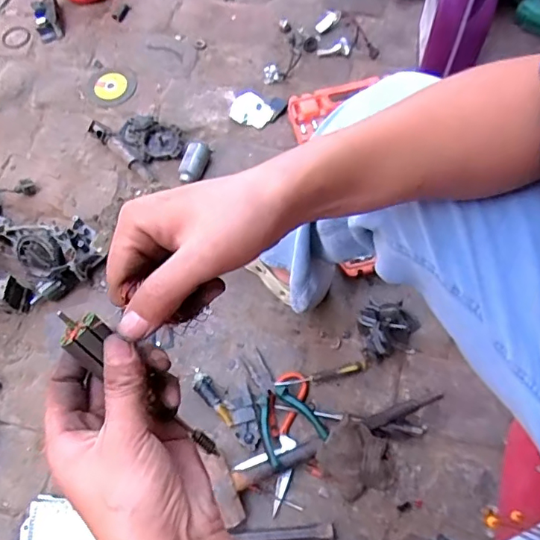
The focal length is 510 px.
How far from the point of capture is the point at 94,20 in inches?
41.96

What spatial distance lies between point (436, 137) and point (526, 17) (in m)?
0.896

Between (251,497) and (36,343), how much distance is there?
16.33 inches

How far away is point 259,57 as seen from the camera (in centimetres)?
102.9

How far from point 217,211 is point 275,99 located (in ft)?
2.525

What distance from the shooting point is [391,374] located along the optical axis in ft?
2.574

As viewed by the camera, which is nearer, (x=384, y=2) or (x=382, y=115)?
(x=382, y=115)

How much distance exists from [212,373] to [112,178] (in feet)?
1.370

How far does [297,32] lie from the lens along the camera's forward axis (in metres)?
1.019

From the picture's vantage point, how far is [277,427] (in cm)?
75.3

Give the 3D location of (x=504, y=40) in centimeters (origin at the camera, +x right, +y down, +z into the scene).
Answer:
(47.5, -46.4, 102.2)

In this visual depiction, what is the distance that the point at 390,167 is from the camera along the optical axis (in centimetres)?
30.1

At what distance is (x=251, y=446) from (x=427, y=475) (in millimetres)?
256

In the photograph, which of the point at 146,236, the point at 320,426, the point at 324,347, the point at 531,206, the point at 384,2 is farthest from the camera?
the point at 384,2

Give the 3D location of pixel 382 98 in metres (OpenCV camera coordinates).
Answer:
(0.095, -0.146, 0.430)

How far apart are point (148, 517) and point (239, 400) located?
1.748 ft

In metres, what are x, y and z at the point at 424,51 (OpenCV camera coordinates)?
(0.288, -0.409, 0.946)

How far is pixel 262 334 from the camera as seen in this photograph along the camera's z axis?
31.88 inches

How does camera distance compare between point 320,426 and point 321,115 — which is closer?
point 320,426

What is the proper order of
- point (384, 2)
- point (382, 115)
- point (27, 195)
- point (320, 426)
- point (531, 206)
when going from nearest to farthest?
1. point (382, 115)
2. point (531, 206)
3. point (320, 426)
4. point (27, 195)
5. point (384, 2)

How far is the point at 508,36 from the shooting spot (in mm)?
1020

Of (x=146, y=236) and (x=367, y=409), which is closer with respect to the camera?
(x=146, y=236)

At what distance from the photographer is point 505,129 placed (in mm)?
311
